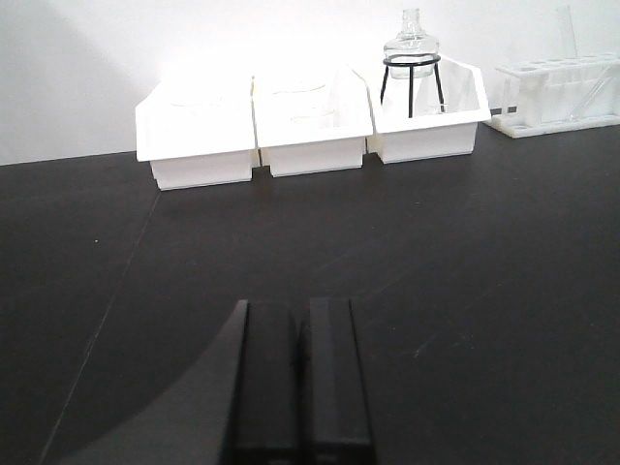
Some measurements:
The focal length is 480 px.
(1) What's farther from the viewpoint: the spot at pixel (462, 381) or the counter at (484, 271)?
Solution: The counter at (484, 271).
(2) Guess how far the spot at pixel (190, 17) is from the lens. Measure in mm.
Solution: Roughly 746 mm.
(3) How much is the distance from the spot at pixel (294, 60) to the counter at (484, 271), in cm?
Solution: Roughly 51 cm.
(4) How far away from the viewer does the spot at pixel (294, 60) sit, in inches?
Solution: Roughly 31 in.
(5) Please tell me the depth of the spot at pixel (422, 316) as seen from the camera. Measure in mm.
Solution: Roughly 366 mm.
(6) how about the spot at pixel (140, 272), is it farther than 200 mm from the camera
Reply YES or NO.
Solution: YES.
